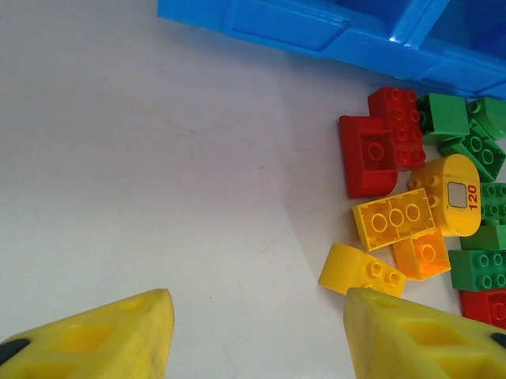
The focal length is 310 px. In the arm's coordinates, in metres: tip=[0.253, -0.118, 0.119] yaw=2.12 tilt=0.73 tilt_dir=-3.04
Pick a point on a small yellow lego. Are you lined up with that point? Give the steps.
Small yellow lego: at (448, 178)
Spot straight below the gripper: (196, 277)
Error right in the picture ≈ 0.179 m
Error up in the picture ≈ 0.069 m
Picture right, in the arm's axes = (cos(yaw), sin(yaw)) = (cos(2.12), sin(2.12)) = (-0.522, 0.853)
Picture up, in the arm's axes = (-sin(yaw), cos(yaw)) = (-0.853, -0.522)
Move = error right · picture right + error up · picture up = 0.179 · (-0.522, 0.853) + 0.069 · (-0.853, -0.522) = (-0.152, 0.117) m
Target = tip + move = (0.253, -0.118) + (-0.152, 0.117) = (0.101, -0.001) m
Distance to move = √((-0.152)² + 0.117²) = 0.192 m
Lined up (within 0.02 m)? 0.192 ≥ 0.02, so no
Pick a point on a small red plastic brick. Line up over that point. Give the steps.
Small red plastic brick: at (371, 171)
Spot straight below the gripper: (196, 277)
Error right in the picture ≈ 0.116 m
Error up in the picture ≈ 0.070 m
Picture right, in the arm's axes = (cos(yaw), sin(yaw)) = (cos(2.12), sin(2.12)) = (-0.522, 0.853)
Picture up, in the arm's axes = (-sin(yaw), cos(yaw)) = (-0.853, -0.522)
Move = error right · picture right + error up · picture up = 0.116 · (-0.522, 0.853) + 0.070 · (-0.853, -0.522) = (-0.120, 0.062) m
Target = tip + move = (0.253, -0.118) + (-0.120, 0.062) = (0.133, -0.056) m
Distance to move = √((-0.120)² + 0.062²) = 0.135 m
Already lined up (within 0.02 m)? 0.135 ≥ 0.02, so no
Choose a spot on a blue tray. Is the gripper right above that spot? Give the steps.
Blue tray: at (445, 45)
Spot straight below the gripper: (196, 277)
Error right in the picture ≈ 0.157 m
Error up in the picture ≈ 0.156 m
Picture right, in the arm's axes = (cos(yaw), sin(yaw)) = (cos(2.12), sin(2.12)) = (-0.522, 0.853)
Picture up, in the arm's axes = (-sin(yaw), cos(yaw)) = (-0.853, -0.522)
Move = error right · picture right + error up · picture up = 0.157 · (-0.522, 0.853) + 0.156 · (-0.853, -0.522) = (-0.215, 0.052) m
Target = tip + move = (0.253, -0.118) + (-0.215, 0.052) = (0.038, -0.066) m
Distance to move = √((-0.215)² + 0.052²) = 0.221 m
Lined up (within 0.02 m)? 0.221 ≥ 0.02, so no
